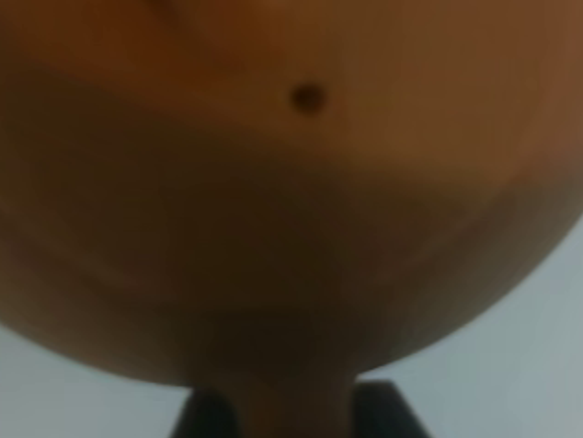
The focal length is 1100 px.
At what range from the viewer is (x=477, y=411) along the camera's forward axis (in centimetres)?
39.4

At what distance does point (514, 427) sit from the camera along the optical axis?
393mm

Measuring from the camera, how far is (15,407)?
1.310 feet

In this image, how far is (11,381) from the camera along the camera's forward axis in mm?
395

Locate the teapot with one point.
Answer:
[232,39]
